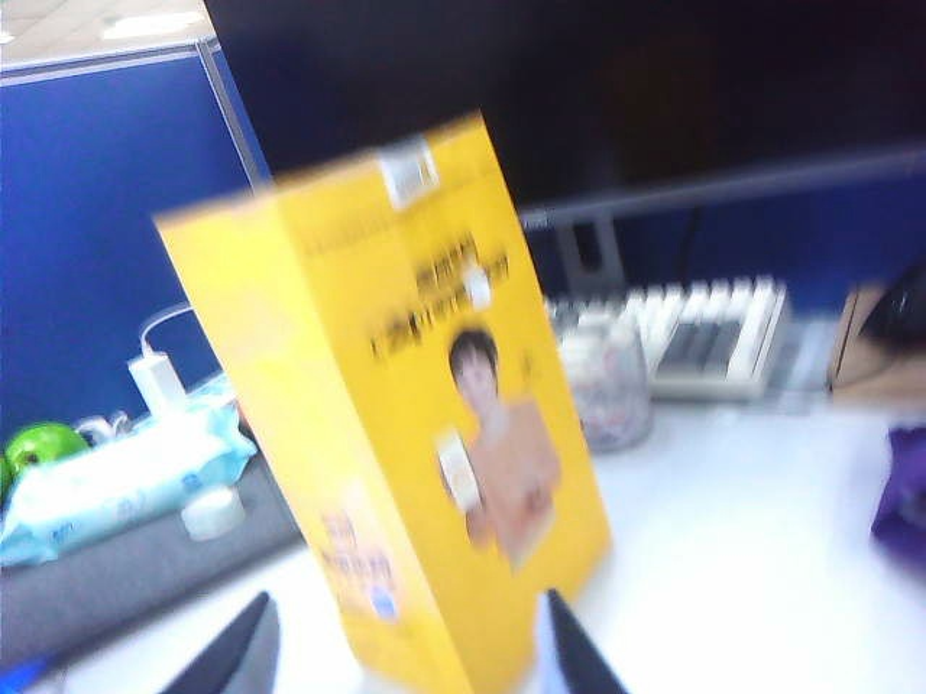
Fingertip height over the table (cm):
23
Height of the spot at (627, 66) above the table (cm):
27
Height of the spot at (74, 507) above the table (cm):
3
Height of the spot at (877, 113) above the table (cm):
21
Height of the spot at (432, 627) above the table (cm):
6
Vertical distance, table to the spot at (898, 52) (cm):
25
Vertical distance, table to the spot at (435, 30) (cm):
34
